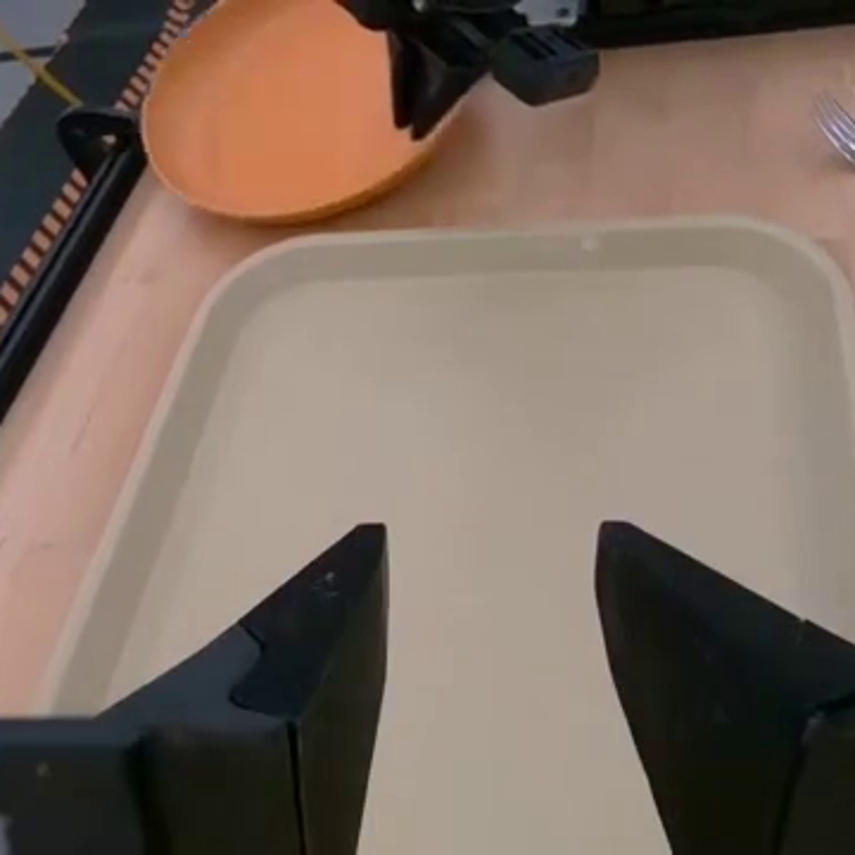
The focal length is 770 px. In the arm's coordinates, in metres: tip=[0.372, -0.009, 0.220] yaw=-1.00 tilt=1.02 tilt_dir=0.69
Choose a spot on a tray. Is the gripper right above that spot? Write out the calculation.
Tray: at (488, 390)
Where the gripper would land: (570, 853)
Offset right in the image ≈ -0.019 m
Offset up in the image ≈ 0.224 m
Image right, in the arm's axes = (cos(yaw), sin(yaw)) = (cos(-1.00), sin(-1.00)) = (0.540, -0.841)
Image up, in the arm's axes = (-sin(yaw), cos(yaw)) = (0.841, 0.540)
Move = offset right * image right + offset up * image up = -0.019 * (0.540, -0.841) + 0.224 * (0.841, 0.540) = (0.178, 0.137) m
Target = tip + move = (0.372, -0.009) + (0.178, 0.137) = (0.550, 0.128) m
Length of the move = sqrt(0.178^2 + 0.137^2) = 0.225 m
Lined up (within 0.02 m)? 0.225 >= 0.02, so no
